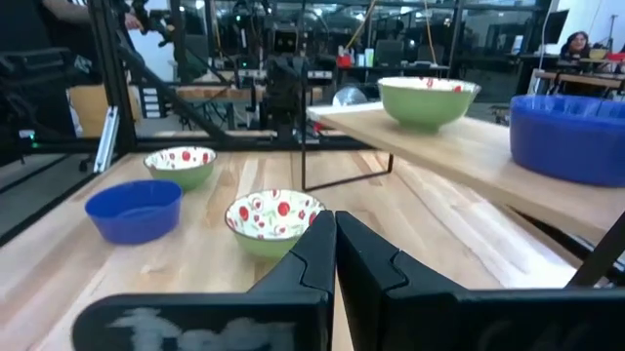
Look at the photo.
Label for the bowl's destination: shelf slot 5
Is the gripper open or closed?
Closed, or nearly so
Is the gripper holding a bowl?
No, there is no bowl held in the gripper.
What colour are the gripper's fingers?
Black
Please tell me the depth of the mid-worktop speckled bowl at pixel (271, 214) as seen from the camera. In millimetres, please.
433 millimetres
Which is farther away in this picture, the spot at (456, 68) or the spot at (233, 189)?
The spot at (456, 68)
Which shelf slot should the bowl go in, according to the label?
The bowl should go in shelf slot 5.
